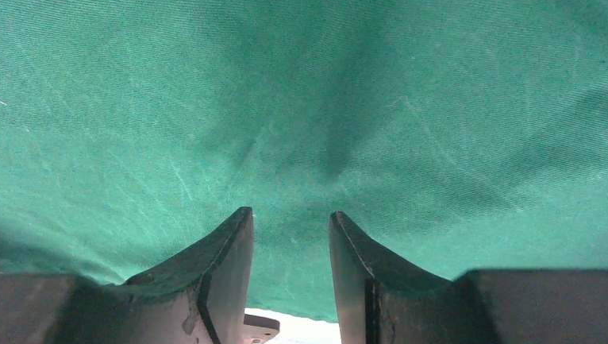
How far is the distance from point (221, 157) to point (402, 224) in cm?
10.7

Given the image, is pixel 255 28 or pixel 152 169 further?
pixel 152 169

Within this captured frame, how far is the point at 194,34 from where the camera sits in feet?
0.366

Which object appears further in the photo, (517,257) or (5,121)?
(517,257)

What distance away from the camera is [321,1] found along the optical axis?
0.342 ft

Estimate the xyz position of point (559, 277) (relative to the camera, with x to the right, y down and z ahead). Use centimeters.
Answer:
(2.6, 1.1, 3.5)

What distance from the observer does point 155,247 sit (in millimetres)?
214

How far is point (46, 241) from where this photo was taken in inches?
8.24

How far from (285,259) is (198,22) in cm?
16.0

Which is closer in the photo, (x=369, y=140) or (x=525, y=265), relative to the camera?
(x=369, y=140)

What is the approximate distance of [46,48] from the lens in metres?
0.115

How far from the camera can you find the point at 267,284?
0.257m

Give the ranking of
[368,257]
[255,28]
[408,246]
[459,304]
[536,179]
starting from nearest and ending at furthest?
[459,304] → [368,257] → [255,28] → [536,179] → [408,246]

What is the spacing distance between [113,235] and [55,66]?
0.386ft

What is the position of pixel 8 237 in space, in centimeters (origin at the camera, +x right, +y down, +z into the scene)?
(-18.3, 4.0, 20.6)

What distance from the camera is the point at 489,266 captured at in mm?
235

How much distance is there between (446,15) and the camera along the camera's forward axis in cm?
10.8

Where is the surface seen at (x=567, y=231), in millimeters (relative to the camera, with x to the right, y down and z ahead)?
(155, 35, 202)

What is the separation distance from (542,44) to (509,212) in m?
0.100

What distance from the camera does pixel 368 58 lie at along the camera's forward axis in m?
0.119

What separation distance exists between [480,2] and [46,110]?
0.162 meters

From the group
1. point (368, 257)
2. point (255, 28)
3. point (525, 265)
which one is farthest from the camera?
point (525, 265)

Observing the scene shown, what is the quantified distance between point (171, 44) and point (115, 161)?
0.234ft
